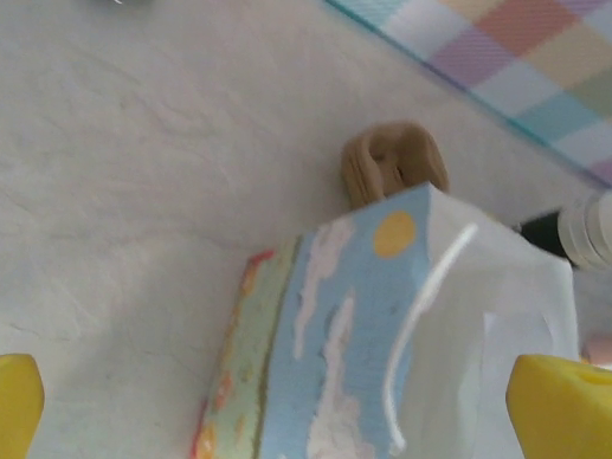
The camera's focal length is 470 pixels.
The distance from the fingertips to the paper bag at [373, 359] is 6.2 inches.
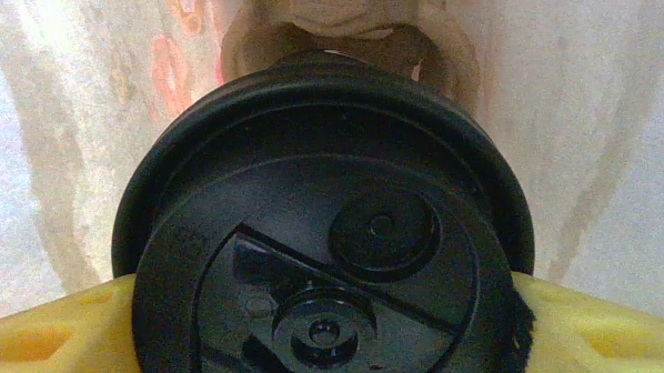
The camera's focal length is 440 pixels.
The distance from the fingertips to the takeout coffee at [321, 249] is 0.7 inches.
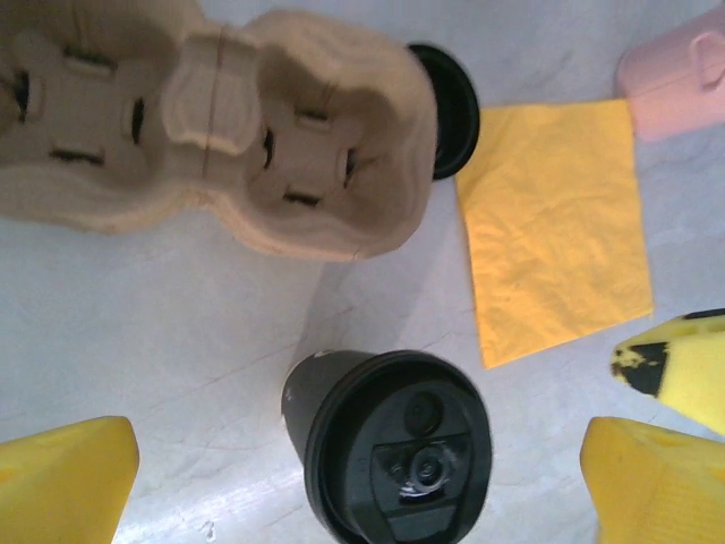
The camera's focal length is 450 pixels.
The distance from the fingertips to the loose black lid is 11.2 inches.
